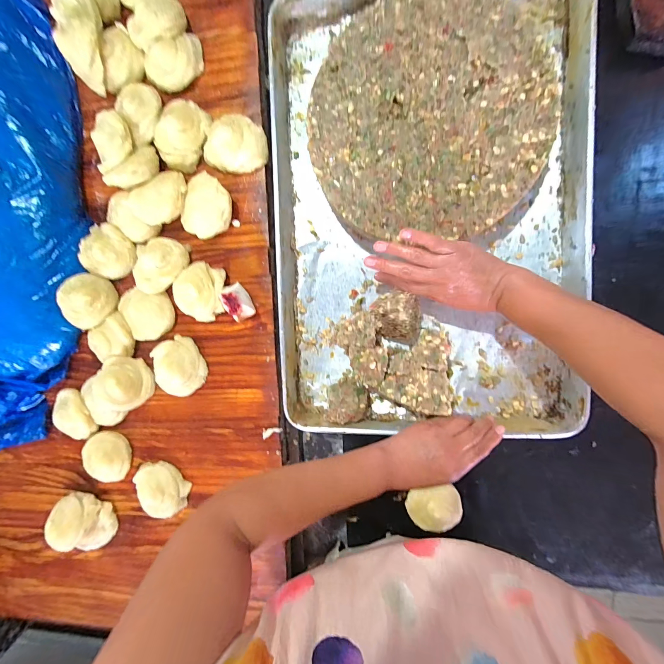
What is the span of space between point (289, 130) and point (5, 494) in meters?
0.792

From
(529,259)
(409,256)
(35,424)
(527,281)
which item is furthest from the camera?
(35,424)

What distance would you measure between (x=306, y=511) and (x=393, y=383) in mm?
185

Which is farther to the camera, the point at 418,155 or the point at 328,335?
the point at 328,335

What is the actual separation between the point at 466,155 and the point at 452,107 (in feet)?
0.204

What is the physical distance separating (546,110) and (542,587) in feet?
1.597

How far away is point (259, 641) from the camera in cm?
22.9

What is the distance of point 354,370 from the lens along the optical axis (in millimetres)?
432

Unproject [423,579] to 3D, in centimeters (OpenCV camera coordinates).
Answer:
(8.2, 22.2, 28.7)

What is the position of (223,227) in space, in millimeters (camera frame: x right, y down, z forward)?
(-156, -152, 461)

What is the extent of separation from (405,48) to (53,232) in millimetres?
546

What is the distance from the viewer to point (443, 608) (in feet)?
0.858

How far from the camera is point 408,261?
1.276ft

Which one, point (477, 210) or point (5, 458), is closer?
point (477, 210)

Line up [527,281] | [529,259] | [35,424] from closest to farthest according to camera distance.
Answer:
[527,281], [529,259], [35,424]

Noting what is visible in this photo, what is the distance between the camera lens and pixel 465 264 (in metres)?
0.378

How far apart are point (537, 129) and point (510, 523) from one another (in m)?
0.552

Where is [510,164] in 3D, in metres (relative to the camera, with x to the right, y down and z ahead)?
(0.220, -0.207, 0.394)

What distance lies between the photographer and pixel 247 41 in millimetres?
448

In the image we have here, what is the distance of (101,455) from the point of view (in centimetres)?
50.6

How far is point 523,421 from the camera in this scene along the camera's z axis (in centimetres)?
44.4

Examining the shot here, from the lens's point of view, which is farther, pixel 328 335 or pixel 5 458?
pixel 5 458

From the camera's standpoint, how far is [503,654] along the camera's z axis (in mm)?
215
